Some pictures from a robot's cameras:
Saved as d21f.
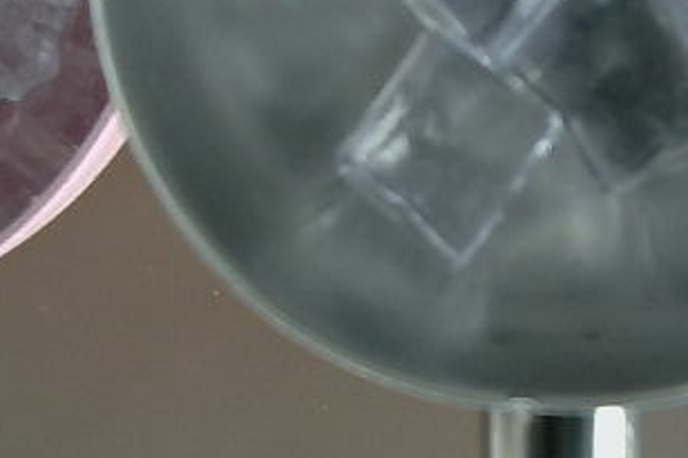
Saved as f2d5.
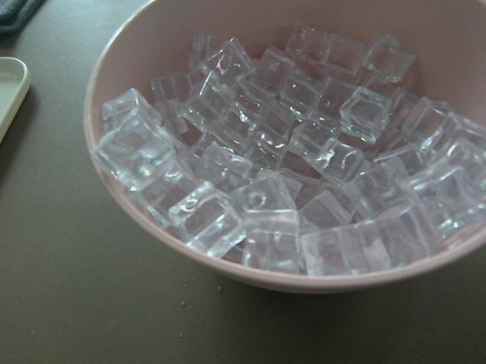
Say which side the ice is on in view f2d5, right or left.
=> right
